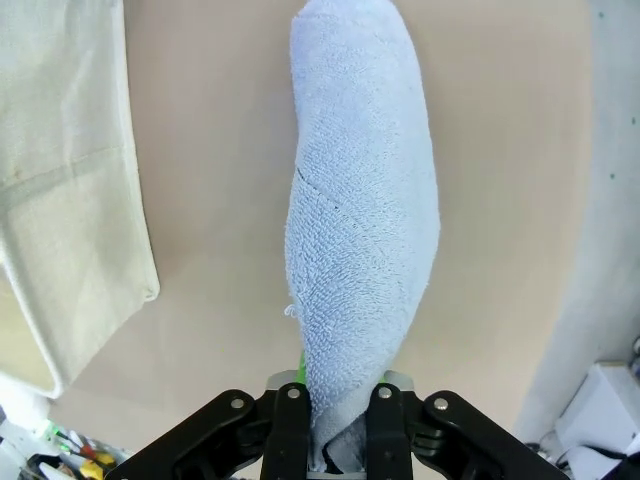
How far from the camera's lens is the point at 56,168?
18.0 centimetres

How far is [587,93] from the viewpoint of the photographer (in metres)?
0.207

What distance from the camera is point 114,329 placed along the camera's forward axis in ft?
0.821

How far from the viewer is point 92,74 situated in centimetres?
20.0

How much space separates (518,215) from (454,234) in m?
0.055

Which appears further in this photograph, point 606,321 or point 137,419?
point 606,321

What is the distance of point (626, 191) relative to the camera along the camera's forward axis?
1053 mm

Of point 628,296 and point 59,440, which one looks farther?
point 628,296

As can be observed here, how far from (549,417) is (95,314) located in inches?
82.05

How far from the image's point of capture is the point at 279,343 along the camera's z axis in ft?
1.058

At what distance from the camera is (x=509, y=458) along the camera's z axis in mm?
74

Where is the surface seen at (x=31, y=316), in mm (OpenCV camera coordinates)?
(-169, 39, 161)

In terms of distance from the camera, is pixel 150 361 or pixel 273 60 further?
pixel 150 361

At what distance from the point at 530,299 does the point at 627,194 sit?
131.4 cm

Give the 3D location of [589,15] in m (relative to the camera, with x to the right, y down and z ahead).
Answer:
(0.208, -0.181, 0.181)

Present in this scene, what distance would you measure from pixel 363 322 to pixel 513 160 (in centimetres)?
19.9

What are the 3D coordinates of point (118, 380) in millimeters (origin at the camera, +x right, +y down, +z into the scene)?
(-250, 162, 381)

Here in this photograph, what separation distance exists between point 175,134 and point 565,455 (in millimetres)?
2084

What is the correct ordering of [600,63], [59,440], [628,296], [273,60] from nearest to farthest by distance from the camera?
[273,60] → [59,440] → [600,63] → [628,296]

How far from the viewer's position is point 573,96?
21.1cm

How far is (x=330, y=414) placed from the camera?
4.02 inches

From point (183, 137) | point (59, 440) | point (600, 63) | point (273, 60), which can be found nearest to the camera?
point (273, 60)

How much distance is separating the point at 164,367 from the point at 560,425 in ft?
6.656
